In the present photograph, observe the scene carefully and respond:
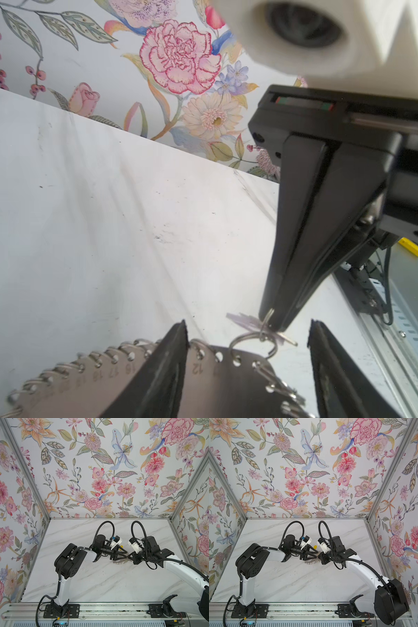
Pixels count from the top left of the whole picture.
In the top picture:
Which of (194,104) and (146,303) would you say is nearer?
(146,303)

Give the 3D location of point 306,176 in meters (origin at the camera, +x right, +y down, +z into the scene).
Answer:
(0.042, -0.013, 0.095)

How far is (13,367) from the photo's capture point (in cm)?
18.5

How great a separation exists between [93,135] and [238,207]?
0.916 feet

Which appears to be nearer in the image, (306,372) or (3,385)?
(3,385)

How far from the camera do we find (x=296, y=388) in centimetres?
21.7

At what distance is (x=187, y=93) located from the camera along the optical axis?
1.768 ft

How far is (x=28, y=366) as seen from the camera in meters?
0.19

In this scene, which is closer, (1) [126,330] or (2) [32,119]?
(1) [126,330]

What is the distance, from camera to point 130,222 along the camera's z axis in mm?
319

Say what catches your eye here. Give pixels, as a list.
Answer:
- larger ring (253, 341)

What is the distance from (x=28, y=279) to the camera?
0.23 meters

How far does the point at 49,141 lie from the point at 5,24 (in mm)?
264

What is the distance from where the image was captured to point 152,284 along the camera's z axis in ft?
0.85

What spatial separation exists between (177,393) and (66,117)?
19.36 inches

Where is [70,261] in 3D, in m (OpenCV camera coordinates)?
(-0.129, 0.047, 0.254)

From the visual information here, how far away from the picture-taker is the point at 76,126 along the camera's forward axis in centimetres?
45.3

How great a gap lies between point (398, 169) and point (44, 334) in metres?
0.26
